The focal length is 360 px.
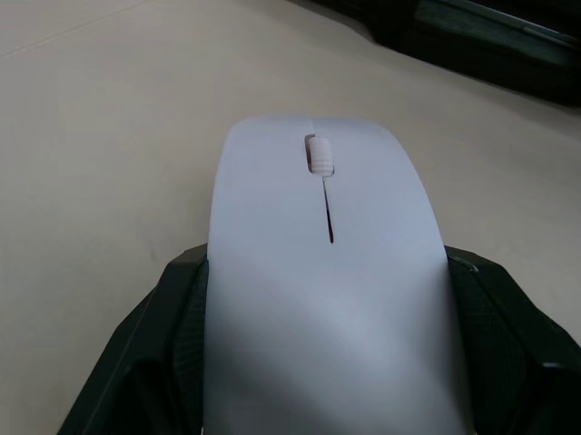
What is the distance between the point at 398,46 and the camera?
0.233 meters

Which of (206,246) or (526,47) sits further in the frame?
(526,47)

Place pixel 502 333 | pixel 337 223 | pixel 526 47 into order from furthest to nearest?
pixel 526 47, pixel 337 223, pixel 502 333

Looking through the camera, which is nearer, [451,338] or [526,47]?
[451,338]

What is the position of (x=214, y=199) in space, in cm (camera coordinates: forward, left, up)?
(8.9, 1.9, 0.4)

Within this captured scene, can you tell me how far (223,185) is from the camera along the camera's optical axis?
92mm

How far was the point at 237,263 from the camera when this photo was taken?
0.254 ft

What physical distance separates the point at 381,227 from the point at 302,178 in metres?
0.024

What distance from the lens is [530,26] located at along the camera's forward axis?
21.4cm

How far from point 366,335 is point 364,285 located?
1.0cm

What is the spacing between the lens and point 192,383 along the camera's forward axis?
2.53 inches

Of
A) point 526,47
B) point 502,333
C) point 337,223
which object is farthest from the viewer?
point 526,47

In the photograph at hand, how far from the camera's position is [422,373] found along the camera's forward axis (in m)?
0.070

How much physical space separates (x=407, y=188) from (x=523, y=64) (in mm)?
186

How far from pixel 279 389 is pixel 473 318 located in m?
0.041

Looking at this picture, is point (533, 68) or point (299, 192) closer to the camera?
point (299, 192)

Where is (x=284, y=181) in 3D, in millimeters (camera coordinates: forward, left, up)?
(92, 2, 9)

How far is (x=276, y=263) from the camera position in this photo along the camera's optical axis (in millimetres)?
77

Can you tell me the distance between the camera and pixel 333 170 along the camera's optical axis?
0.312 ft

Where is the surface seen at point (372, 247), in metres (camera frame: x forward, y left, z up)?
(0.081, -0.019, -0.007)

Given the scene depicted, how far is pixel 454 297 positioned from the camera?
79mm

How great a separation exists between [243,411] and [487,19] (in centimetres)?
25.4
